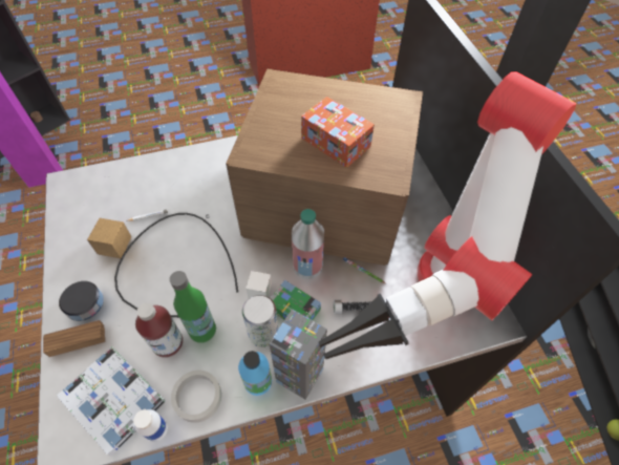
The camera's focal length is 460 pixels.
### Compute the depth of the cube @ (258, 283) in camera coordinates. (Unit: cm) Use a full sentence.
Along the camera's viewing axis, the cube @ (258, 283) is 100.6 centimeters out.

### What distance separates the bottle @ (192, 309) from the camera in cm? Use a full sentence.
The camera's distance to the bottle @ (192, 309) comes out to 85.5 centimeters.

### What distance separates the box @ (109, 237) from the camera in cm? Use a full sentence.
Measured from the camera, the box @ (109, 237) is 104.8 centimeters away.

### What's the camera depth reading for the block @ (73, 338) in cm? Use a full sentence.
The block @ (73, 338) has a depth from the camera of 94.9 centimeters.

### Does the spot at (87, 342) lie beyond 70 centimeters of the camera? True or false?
True

